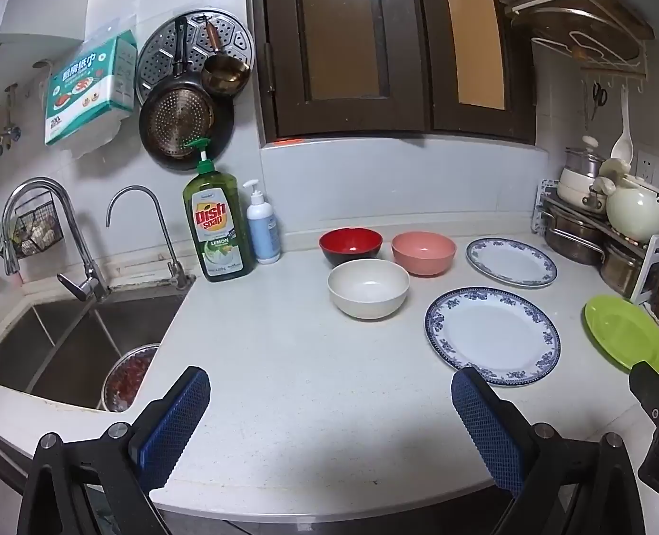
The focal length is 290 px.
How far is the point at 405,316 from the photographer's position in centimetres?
42.2

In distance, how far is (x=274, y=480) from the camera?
0.22 meters

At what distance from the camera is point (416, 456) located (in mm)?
227

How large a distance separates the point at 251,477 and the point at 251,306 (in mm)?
300

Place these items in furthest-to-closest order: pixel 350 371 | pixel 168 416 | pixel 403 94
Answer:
1. pixel 403 94
2. pixel 350 371
3. pixel 168 416

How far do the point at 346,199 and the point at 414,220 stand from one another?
0.17 metres

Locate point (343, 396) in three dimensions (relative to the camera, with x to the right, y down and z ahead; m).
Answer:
(0.016, 0.144, 0.304)

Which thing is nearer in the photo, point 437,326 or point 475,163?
point 437,326

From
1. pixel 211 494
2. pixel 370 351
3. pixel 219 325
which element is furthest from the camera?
pixel 219 325

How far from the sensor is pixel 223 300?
1.661ft

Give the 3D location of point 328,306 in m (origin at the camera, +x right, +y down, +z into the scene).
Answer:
(-0.002, 0.062, 0.465)

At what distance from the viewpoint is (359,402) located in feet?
0.97

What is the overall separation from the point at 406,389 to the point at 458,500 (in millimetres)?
144

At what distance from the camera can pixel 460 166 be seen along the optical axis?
0.60 m

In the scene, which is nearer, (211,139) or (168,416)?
(168,416)

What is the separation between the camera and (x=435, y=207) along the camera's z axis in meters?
0.65

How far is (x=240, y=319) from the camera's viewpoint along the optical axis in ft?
1.48

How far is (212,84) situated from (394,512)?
0.66 meters

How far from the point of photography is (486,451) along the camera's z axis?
0.231ft

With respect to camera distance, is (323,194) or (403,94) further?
(323,194)

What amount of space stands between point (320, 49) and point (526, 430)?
0.71 metres

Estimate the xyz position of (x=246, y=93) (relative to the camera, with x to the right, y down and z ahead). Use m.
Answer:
(-0.166, -0.354, 0.499)

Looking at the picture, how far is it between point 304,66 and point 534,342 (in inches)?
26.44
